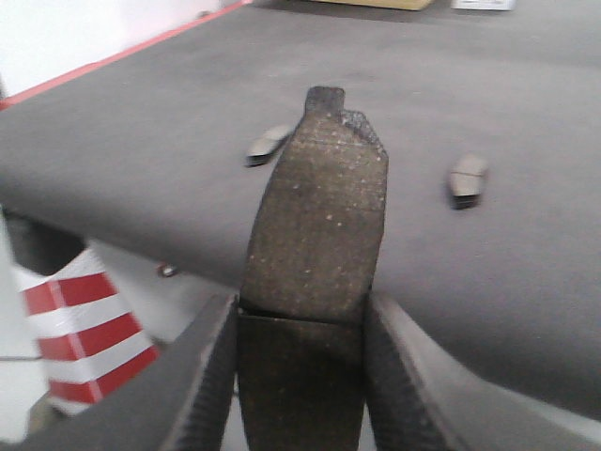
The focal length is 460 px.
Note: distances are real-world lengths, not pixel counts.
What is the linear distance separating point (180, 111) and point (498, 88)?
0.552 meters

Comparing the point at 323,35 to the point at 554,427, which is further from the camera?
the point at 323,35

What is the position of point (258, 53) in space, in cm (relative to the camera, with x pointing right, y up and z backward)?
(-9.0, 35.1, -103.7)

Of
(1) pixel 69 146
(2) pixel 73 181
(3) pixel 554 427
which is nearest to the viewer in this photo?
(3) pixel 554 427

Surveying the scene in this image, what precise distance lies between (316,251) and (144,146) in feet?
2.115

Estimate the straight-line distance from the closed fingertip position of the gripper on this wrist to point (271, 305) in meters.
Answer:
0.009

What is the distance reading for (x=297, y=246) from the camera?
0.408 feet

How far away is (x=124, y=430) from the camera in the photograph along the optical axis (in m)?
0.062

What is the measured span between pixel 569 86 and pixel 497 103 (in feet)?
0.507

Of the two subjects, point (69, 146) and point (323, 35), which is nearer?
point (69, 146)

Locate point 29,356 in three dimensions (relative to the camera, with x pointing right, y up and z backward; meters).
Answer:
(-0.807, -0.438, -1.404)

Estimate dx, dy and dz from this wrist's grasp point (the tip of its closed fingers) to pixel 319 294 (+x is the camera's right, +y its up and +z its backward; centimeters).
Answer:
(0.5, 0.8, -0.4)

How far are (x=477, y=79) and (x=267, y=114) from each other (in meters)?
0.394

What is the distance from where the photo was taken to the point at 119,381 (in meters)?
1.097

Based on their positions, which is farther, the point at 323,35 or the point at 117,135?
the point at 323,35

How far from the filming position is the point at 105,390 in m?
1.059

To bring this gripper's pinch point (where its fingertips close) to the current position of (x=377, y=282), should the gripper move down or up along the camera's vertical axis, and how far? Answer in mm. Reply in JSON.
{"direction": "down", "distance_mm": 42}

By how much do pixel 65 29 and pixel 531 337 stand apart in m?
1.049

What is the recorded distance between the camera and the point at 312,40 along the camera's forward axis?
109.5 centimetres

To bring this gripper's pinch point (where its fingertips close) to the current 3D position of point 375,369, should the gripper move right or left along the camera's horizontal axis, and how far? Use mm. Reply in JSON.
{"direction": "right", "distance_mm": 18}

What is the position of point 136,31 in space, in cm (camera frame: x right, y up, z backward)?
(-40.0, 44.2, -115.5)

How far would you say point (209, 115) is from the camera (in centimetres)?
78.7

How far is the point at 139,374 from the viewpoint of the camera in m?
0.079

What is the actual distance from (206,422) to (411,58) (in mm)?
975

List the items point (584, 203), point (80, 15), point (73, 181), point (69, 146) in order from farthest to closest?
1. point (80, 15)
2. point (69, 146)
3. point (73, 181)
4. point (584, 203)

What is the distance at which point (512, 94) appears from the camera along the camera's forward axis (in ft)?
2.595

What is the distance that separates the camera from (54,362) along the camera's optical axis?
1046 mm
